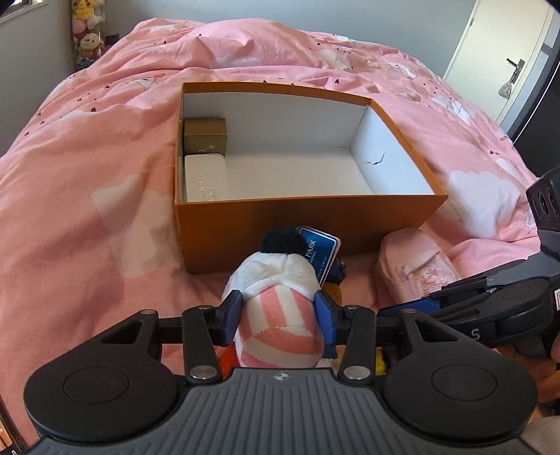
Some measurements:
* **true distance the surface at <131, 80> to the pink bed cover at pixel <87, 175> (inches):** 14.3
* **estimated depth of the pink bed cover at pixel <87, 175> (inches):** 7.8
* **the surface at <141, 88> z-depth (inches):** 15.2
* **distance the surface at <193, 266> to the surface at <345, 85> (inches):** 22.1
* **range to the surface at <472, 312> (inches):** 4.0
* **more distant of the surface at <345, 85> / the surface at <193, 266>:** surface at <345, 85>
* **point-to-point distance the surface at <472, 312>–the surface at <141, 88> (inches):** 22.0
